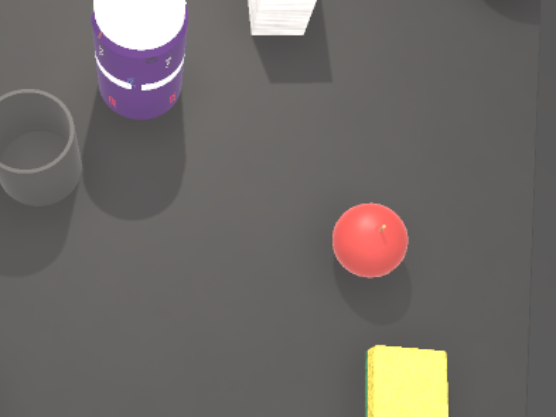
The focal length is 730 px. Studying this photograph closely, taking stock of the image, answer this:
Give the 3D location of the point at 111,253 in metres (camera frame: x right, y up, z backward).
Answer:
(-0.141, -0.038, -0.610)

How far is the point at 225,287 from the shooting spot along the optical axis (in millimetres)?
618

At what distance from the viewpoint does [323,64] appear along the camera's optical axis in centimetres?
70.5

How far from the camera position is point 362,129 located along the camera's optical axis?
690mm

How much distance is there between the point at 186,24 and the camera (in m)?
0.56

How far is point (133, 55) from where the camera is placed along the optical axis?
54.7 centimetres

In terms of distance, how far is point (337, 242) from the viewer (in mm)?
610

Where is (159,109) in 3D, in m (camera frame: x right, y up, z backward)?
(-0.105, 0.087, -0.640)

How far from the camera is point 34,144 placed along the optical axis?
0.62 meters

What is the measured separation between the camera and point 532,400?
1487mm

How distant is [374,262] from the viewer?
0.60 metres
